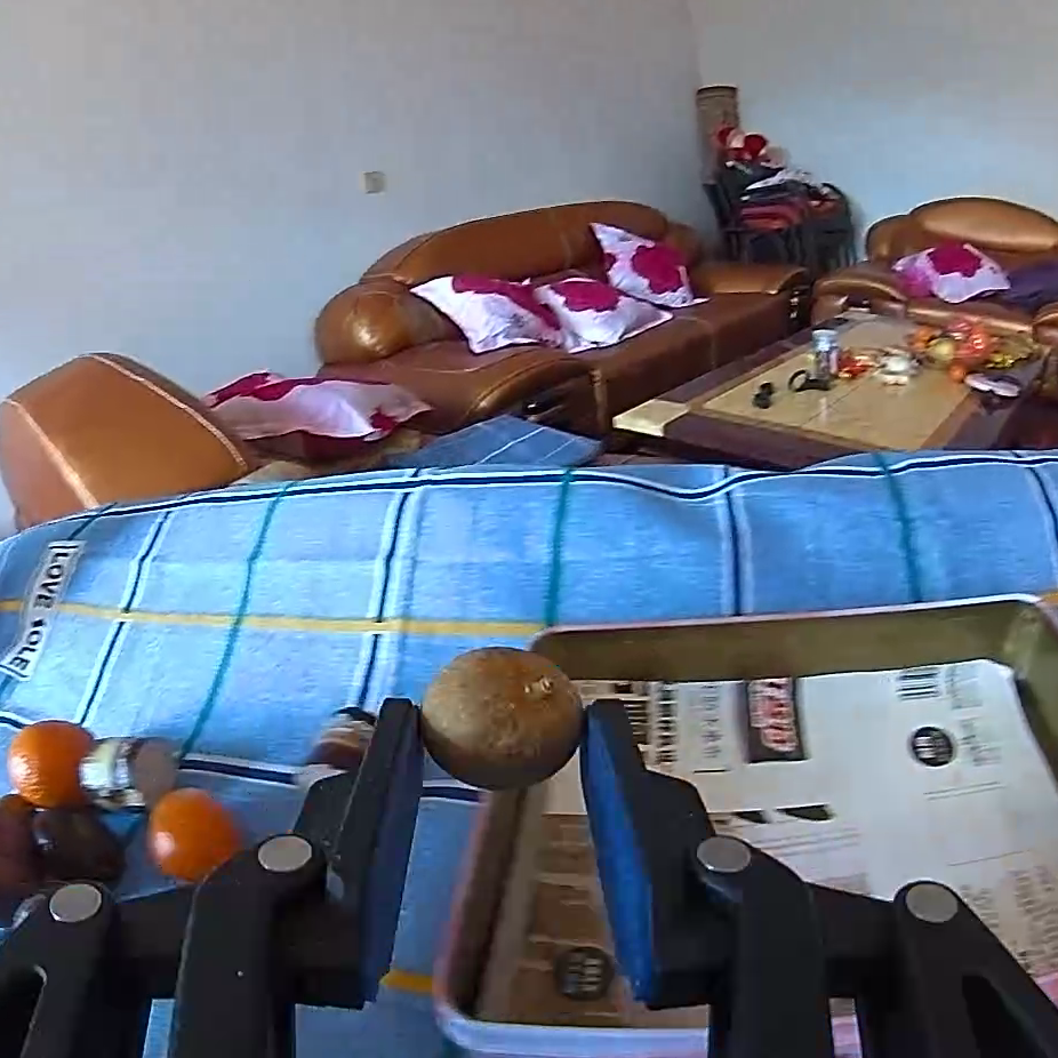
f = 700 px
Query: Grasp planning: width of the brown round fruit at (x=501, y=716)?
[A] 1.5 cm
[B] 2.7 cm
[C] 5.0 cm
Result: B
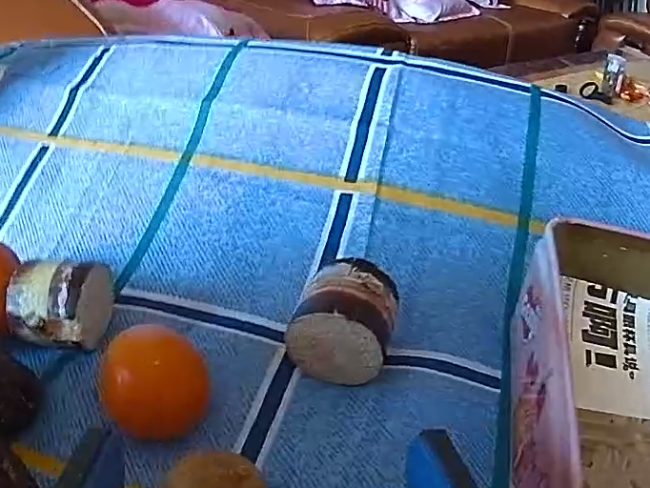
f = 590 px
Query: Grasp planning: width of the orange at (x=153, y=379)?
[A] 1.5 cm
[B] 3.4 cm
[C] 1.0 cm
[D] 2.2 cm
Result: B
